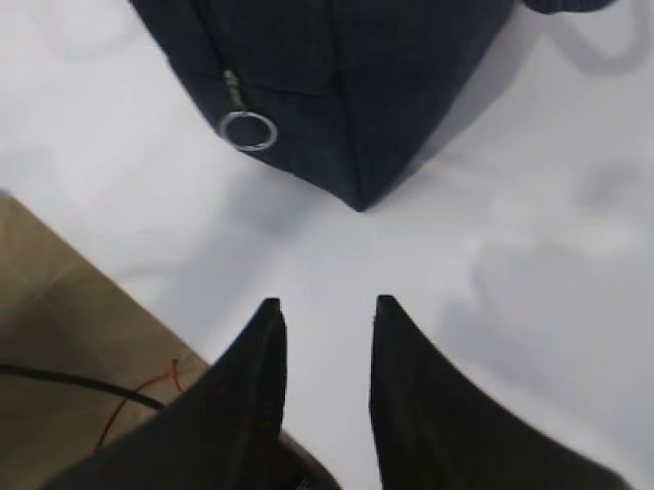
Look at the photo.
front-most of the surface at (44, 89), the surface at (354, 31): surface at (354, 31)
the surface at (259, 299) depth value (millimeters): 293
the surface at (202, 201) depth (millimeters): 333
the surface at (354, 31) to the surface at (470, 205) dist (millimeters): 134
